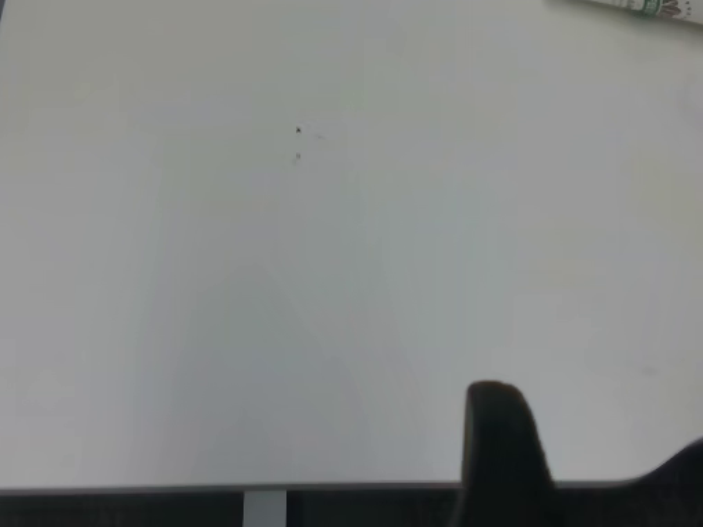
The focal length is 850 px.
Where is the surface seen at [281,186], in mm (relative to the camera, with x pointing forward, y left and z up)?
(541, 45, 50)

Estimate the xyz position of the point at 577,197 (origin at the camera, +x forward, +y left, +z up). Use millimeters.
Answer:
(534, -142, 42)

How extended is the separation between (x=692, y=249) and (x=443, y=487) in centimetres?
20.9

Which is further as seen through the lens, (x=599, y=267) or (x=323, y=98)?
(x=323, y=98)

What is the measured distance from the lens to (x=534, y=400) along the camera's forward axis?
0.479 meters

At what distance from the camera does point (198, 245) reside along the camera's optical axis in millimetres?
525

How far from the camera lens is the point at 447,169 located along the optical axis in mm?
545

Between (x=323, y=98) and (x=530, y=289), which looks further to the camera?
(x=323, y=98)

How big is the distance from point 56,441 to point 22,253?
0.122 metres

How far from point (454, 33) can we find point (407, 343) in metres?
0.233

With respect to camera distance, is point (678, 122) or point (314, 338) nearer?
point (314, 338)

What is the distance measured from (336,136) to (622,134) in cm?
18.5

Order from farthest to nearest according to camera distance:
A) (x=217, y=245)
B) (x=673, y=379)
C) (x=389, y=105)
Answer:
(x=389, y=105)
(x=217, y=245)
(x=673, y=379)

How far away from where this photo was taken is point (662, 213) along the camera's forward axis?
0.528 meters

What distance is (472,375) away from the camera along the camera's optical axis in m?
0.486

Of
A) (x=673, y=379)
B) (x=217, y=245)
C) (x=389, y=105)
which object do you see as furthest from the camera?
(x=389, y=105)

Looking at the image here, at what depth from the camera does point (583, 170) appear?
0.542 m

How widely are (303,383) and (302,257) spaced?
0.262ft

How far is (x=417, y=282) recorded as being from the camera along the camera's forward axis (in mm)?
511

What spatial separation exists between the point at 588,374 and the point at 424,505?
806 mm

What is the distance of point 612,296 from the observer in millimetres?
505

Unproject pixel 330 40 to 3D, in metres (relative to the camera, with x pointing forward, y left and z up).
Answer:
(0.590, 0.015, 0.156)

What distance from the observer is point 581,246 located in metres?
0.519
